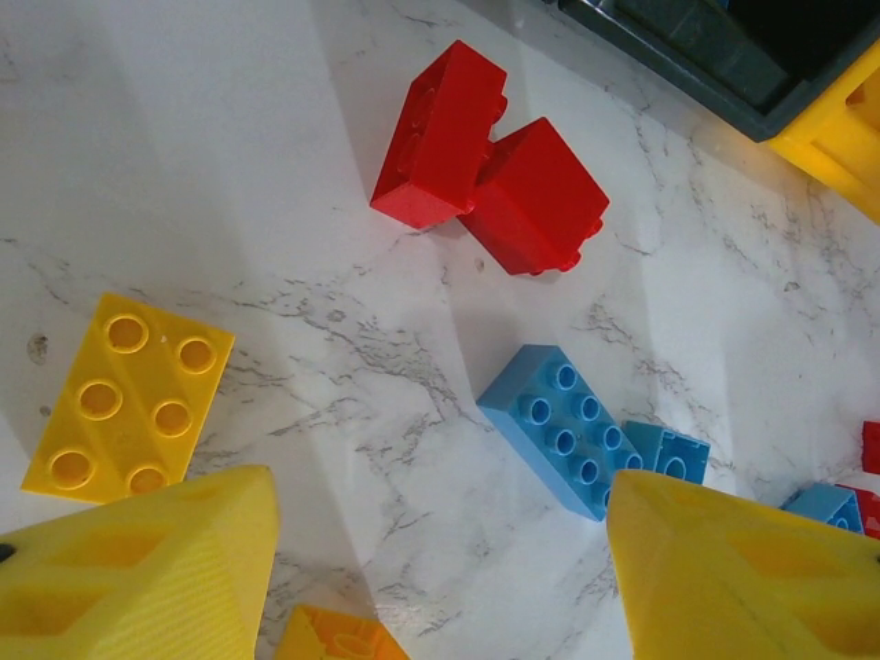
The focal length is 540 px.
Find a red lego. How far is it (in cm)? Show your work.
Position in the image: (454, 103)
Edges: (413, 227), (472, 51)
Apparent span = sqrt((472 - 413)**2 + (227 - 51)**2) = 186 px
Physical span ~ 5.6 cm
Depth = focal length * physical span / apparent span = 540 * 5.6 / 186 = 16.3 cm
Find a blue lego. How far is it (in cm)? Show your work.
Position in the image: (539, 402)
Edges: (528, 462), (599, 401)
Apparent span = sqrt((599 - 528)**2 + (462 - 401)**2) = 94 px
Physical span ~ 3.4 cm
Depth = focal length * physical span / apparent span = 540 * 3.4 / 94 = 19.5 cm
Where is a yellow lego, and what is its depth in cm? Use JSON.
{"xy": [129, 413], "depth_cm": 12.7}
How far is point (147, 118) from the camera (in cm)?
14.7
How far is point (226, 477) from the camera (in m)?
0.085
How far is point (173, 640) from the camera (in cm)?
6.2
